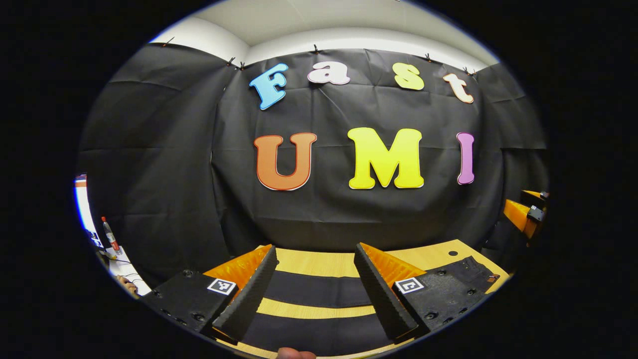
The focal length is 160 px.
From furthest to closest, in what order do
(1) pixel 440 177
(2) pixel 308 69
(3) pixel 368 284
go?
(2) pixel 308 69, (1) pixel 440 177, (3) pixel 368 284

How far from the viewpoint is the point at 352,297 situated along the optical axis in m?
0.387

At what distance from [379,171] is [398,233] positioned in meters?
0.346

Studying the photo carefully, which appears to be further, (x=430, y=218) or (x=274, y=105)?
(x=274, y=105)

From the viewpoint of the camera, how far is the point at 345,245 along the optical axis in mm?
695

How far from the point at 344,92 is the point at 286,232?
32.95 inches

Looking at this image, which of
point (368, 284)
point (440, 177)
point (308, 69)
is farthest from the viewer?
point (308, 69)

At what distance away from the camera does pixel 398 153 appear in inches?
25.55

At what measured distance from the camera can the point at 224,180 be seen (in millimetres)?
758

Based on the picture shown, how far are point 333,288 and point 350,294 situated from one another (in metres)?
0.070

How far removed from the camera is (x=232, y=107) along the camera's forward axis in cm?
76.9

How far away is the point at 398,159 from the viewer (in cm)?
64.9

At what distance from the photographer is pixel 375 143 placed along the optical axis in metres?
0.667

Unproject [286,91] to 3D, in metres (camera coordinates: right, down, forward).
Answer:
(-0.174, -0.572, 0.742)

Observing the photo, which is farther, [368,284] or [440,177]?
[440,177]

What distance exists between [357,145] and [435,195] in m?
0.468

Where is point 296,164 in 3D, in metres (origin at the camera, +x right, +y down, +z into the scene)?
(-0.098, -0.096, 0.718)

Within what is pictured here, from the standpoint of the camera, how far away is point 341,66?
69.6cm

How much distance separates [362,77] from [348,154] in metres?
0.532

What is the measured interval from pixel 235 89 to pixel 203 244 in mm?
1081

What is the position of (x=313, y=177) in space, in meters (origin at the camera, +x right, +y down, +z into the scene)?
(-0.022, -0.028, 0.709)

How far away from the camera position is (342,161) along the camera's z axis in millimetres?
688
